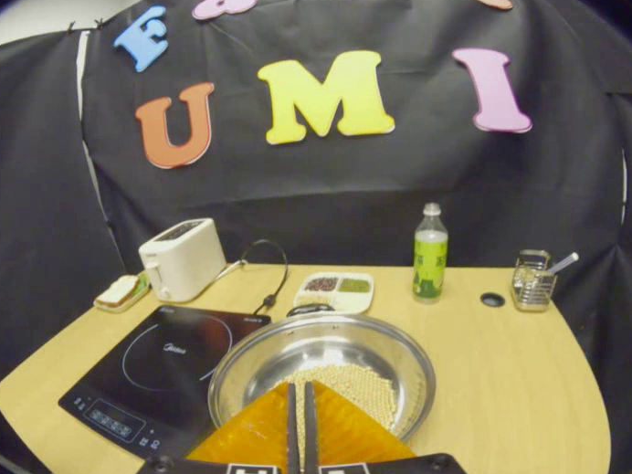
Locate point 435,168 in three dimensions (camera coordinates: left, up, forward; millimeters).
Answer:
(-319, 215, 727)

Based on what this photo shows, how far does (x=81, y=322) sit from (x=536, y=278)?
102.0cm

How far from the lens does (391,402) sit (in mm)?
325

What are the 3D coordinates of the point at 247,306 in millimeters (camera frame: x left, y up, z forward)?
(147, -167, 600)

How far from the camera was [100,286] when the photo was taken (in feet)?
3.055

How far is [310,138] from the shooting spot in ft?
2.630

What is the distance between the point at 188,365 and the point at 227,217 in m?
0.629

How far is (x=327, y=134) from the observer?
0.790m

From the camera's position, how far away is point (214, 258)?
0.747 meters

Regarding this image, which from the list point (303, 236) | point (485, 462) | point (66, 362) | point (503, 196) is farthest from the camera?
point (303, 236)

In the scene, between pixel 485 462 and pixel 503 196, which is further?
pixel 503 196

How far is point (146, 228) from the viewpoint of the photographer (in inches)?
36.32

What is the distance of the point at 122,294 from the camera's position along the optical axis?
59.9cm

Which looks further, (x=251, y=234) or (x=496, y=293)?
(x=251, y=234)

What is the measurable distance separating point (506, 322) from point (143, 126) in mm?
1158

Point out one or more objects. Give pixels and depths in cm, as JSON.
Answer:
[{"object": "white toaster", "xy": [182, 258], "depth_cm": 60.3}, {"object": "divided dish", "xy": [334, 289], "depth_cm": 61.5}, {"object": "steel pot", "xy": [320, 356], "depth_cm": 40.0}, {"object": "counter", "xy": [512, 392], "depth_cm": 29.1}, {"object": "black induction cooktop", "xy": [156, 369], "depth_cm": 34.5}, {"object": "green bottle", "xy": [429, 255], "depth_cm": 50.8}]

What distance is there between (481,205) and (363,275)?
1.351ft

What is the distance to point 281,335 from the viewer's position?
0.400 meters
